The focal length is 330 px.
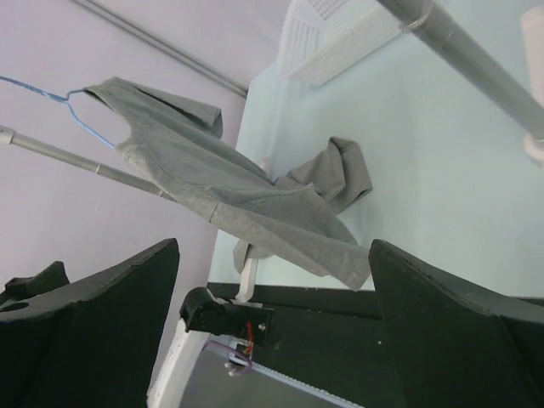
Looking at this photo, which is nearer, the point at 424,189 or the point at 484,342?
the point at 484,342

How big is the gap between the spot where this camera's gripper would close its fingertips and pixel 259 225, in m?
0.208

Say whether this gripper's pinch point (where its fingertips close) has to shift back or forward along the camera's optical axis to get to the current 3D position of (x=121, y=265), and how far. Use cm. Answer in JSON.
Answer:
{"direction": "back", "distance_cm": 4.3}

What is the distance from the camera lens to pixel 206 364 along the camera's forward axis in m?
0.825

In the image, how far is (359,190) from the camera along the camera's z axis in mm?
575

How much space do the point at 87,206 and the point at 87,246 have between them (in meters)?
0.107

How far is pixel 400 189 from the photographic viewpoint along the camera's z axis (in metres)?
0.517

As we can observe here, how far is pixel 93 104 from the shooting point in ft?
2.985

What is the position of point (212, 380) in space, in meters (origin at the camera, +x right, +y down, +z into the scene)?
(-0.151, 0.412, 0.782)

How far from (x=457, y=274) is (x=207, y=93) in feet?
3.206

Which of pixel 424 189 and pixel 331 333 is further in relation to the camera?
pixel 331 333

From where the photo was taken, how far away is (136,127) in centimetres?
43.9

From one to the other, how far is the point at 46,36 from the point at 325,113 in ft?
2.555

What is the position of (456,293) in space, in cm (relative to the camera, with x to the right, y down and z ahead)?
(4.6, 2.2, 8.3)

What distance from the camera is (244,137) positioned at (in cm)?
104.9

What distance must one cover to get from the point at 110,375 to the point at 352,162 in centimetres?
56.6

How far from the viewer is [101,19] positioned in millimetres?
968

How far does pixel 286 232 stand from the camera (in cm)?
36.8

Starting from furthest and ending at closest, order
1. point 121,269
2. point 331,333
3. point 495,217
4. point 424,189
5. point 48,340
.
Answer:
1. point 331,333
2. point 424,189
3. point 495,217
4. point 121,269
5. point 48,340

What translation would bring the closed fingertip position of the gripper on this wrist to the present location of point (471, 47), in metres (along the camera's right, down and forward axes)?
(0.152, -0.140, 0.104)

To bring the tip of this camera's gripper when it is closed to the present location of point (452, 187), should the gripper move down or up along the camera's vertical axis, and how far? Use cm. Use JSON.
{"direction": "up", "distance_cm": 4.3}

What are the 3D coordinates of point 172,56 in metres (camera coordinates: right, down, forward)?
(-0.338, -0.487, 1.072)

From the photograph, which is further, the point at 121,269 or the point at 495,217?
the point at 495,217

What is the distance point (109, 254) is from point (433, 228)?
794 mm

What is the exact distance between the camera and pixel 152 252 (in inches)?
4.72

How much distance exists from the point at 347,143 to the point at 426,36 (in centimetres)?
39.2

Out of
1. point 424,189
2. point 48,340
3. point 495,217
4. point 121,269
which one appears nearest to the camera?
point 48,340
